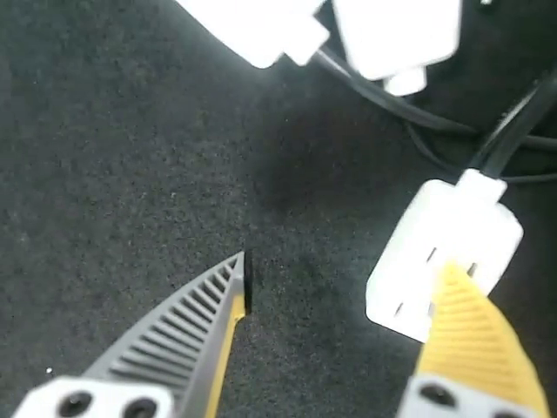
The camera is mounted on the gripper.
Q1. how far apart the point at (203, 120) and the white outlet socket @ (444, 252)
(Unit: cm) Number only.
A1. 9

Q2. Looking at this photo, what's the depth of the white outlet socket @ (444, 252), in cm? Number only.
A2. 12

Q3. whether the point at (34, 161) is farther from the viewer than the point at (238, 309)
(Y/N)
A3. Y

Q4. dist the point at (34, 161) to the point at (473, 22), in cm? Number only.
A4. 15

Q5. Could you work out the distance between the point at (197, 270) and the point at (140, 246), in cm? Number only.
A5. 2

